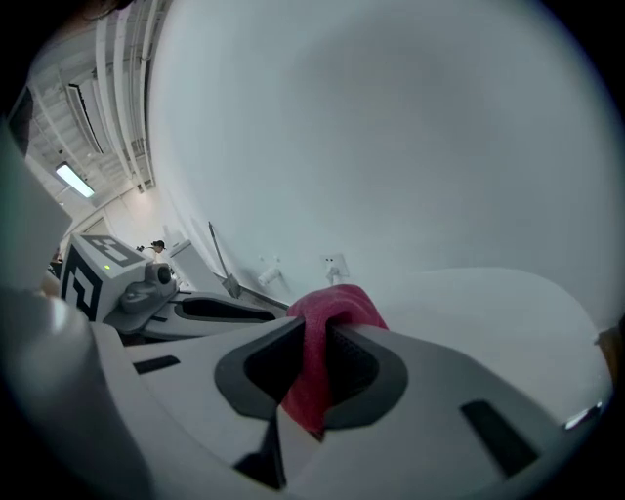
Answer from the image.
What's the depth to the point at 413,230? roughly 259 mm
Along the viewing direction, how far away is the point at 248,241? roughly 700 mm
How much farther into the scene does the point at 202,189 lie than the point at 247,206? roughly 179 mm
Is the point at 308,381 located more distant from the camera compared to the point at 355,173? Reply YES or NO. NO
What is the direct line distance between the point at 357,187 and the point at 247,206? roughly 443 mm
